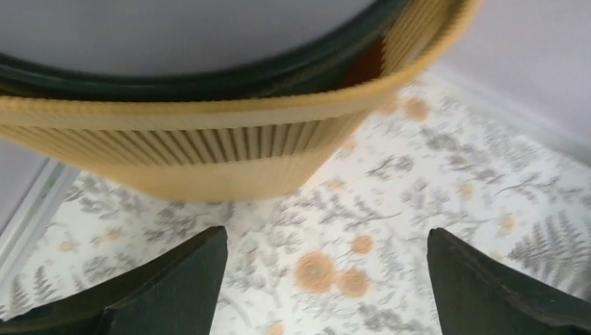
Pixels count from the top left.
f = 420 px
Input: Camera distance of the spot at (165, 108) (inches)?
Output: 5.1
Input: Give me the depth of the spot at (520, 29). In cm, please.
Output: 36.4
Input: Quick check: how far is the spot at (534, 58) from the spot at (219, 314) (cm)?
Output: 39.1
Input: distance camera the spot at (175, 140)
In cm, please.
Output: 16.6
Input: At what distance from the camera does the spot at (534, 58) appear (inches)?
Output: 15.2
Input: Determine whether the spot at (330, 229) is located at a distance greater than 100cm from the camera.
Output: no
